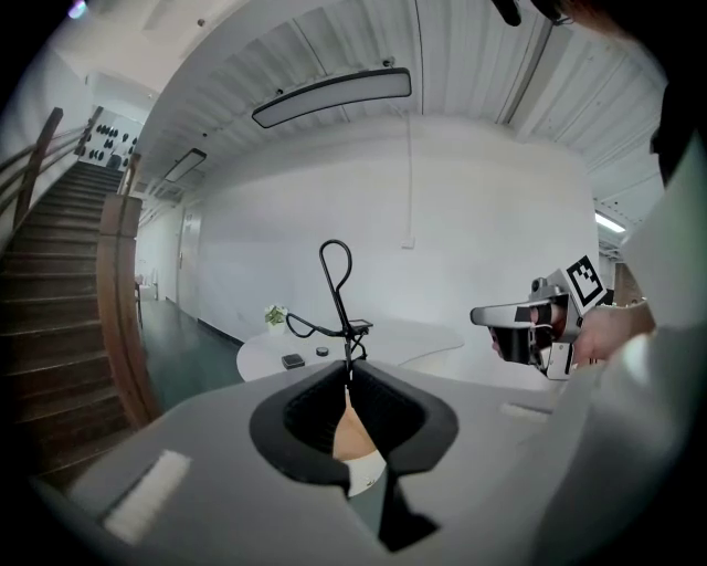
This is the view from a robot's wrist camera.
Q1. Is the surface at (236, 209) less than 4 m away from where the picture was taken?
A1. yes

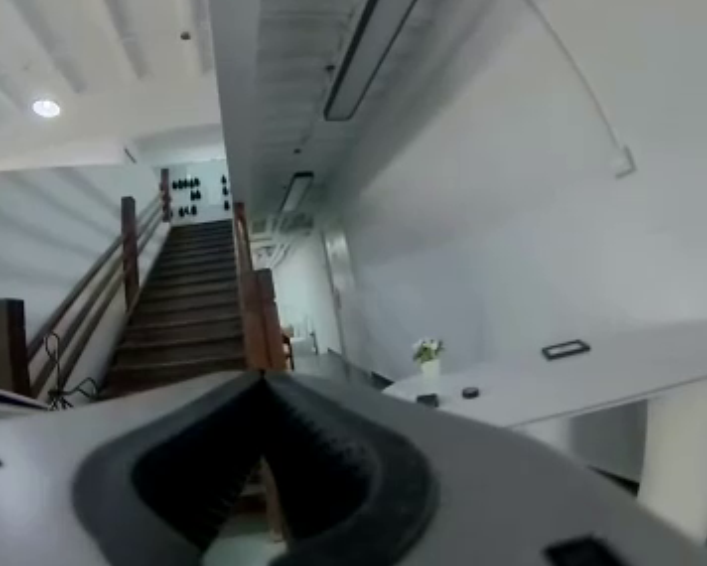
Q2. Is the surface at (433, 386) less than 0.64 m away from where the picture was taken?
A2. no

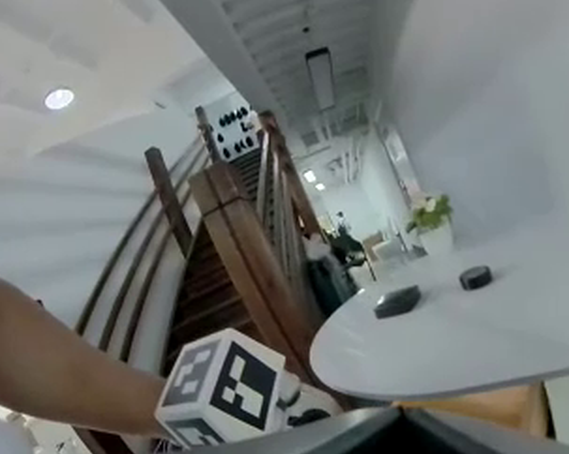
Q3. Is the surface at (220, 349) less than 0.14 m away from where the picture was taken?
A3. no

